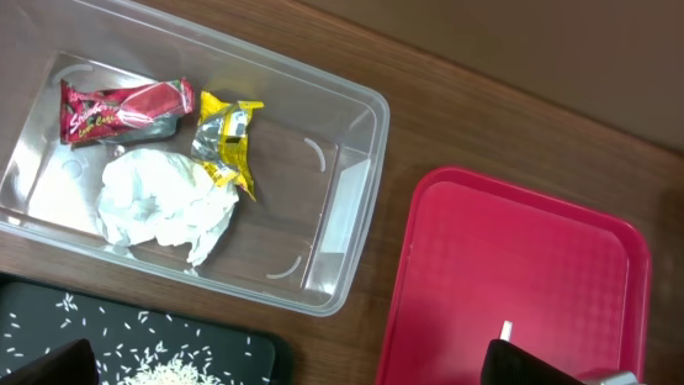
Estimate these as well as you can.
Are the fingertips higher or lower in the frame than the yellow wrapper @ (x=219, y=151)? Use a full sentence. The fingertips are lower in the frame.
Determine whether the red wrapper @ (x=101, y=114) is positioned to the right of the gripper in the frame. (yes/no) No.
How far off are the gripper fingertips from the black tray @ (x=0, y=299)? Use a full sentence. Measured at the fingertips, my distance to the black tray @ (x=0, y=299) is 35.3 centimetres.
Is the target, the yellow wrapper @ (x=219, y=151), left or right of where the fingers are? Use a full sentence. To reach the yellow wrapper @ (x=219, y=151), the hand has to go left.
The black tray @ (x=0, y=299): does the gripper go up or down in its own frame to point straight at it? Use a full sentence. In the gripper's frame, the vertical direction toward the black tray @ (x=0, y=299) is down.
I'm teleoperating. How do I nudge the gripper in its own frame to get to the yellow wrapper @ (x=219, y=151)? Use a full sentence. Measured from the fingertips in the gripper's frame, the yellow wrapper @ (x=219, y=151) lies 6.4 centimetres left, 3.0 centimetres down and 26.9 centimetres forward.
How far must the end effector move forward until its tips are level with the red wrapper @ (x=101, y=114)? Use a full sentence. Along the tool axis, the red wrapper @ (x=101, y=114) sits beyond the tool tip by 28.1 centimetres.
